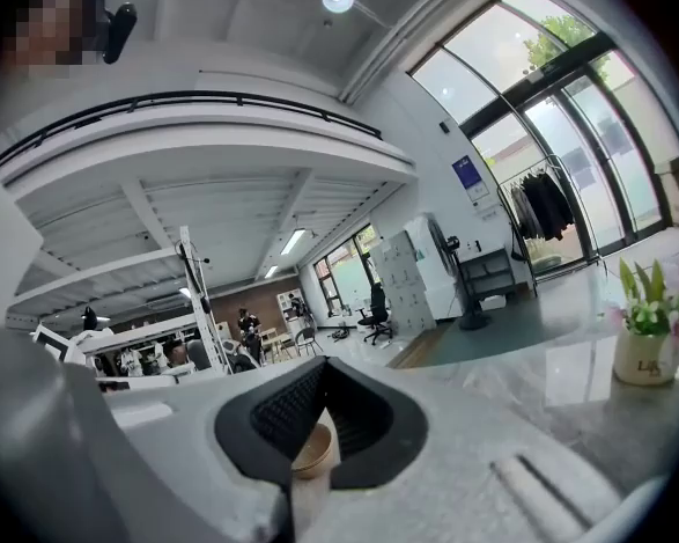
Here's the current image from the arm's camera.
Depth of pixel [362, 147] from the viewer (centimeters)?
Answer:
About 209.8 cm from the camera.
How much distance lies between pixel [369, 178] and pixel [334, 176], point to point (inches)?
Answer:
Just about 30.4 in.
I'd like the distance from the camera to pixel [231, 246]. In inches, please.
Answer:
It's 131.1 in away.
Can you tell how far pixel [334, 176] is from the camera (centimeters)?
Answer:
It's 255.6 cm away.
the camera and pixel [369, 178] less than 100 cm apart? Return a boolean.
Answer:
False
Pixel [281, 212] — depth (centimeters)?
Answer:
288.2 cm or so.
